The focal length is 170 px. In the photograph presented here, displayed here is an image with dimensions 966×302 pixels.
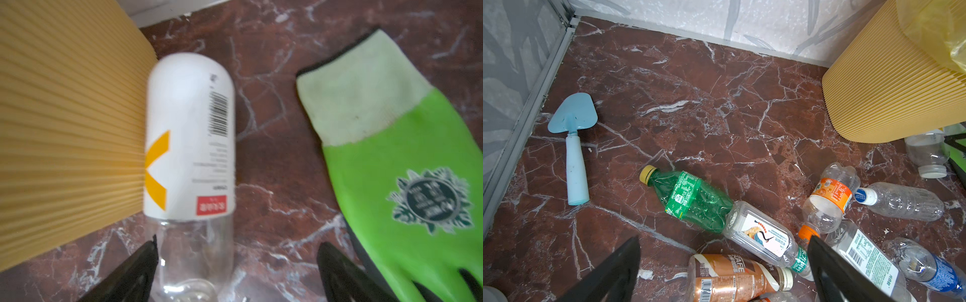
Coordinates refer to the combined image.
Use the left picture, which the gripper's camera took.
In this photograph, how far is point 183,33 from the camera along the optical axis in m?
0.188

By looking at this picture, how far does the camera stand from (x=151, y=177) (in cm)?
10.6

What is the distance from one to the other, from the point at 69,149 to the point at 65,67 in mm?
38

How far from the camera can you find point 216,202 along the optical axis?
0.109m

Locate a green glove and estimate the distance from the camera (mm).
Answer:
[391, 162], 127 mm

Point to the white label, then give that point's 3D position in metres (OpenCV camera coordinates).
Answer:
(189,136), at (-0.028, -0.009, 0.104)

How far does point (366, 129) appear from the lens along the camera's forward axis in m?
0.133

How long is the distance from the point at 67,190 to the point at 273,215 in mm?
140

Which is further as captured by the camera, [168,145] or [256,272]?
[256,272]

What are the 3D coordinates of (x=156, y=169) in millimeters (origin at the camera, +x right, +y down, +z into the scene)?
(-48, 9, 104)

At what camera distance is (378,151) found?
0.130m

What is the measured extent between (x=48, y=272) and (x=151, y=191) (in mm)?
212

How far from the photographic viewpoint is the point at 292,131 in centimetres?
15.6

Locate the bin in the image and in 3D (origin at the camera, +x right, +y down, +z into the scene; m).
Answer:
(65, 112), at (-0.080, -0.018, 0.081)

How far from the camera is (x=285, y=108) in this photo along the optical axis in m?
0.159

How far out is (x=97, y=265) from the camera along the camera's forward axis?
181mm

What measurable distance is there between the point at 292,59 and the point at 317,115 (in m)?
0.059

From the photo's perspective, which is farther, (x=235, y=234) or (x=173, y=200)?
(x=235, y=234)

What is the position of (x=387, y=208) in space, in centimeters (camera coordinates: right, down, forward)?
(11.1, 3.9, 12.3)

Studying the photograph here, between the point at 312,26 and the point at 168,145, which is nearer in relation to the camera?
the point at 168,145
